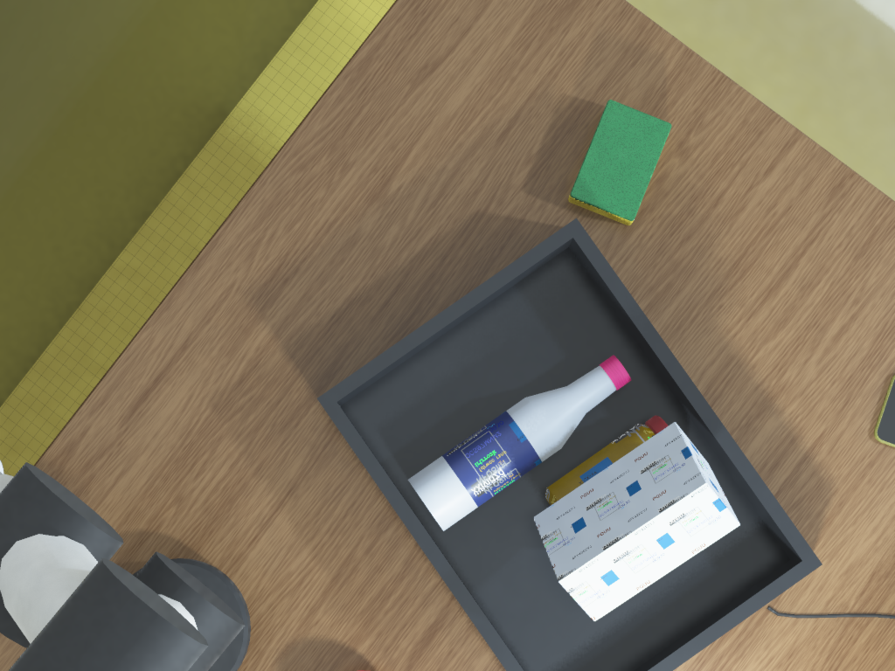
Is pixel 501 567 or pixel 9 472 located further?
pixel 9 472

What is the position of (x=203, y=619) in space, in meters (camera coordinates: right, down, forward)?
(-0.215, 0.249, 1.940)

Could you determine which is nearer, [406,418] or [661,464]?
[661,464]

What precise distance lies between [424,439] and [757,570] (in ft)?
1.139

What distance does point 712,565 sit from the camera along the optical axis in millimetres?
2141

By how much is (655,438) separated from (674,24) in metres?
0.962

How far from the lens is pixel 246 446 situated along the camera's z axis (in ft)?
7.062

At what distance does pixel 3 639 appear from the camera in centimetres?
213.6

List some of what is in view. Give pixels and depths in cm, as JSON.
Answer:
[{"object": "box", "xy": [634, 522], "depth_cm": 197.4}]

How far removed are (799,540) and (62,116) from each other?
89.6 centimetres

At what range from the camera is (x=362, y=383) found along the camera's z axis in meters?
2.083

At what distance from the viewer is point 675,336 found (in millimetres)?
2163

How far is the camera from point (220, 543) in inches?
84.42

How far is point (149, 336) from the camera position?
2.161 meters

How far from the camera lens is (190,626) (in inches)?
66.35

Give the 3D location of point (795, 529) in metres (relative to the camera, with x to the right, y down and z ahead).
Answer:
(0.327, 0.182, 2.072)

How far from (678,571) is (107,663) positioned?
709 mm

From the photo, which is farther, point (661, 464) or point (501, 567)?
point (501, 567)
